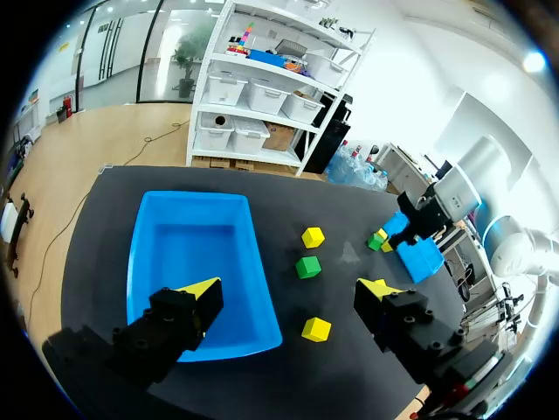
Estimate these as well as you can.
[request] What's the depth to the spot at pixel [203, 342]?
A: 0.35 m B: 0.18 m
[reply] B
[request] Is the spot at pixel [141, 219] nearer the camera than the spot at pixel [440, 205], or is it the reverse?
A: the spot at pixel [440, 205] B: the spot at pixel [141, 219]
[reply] B
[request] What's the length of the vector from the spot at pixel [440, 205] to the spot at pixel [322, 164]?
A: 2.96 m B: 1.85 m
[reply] B
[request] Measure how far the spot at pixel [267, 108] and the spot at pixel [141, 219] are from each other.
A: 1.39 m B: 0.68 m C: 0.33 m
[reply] A
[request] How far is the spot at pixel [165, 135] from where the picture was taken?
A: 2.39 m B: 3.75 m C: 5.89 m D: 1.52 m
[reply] D
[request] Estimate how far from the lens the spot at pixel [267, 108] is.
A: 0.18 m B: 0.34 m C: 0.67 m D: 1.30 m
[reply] D
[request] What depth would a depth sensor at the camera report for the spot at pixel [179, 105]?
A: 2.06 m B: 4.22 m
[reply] A
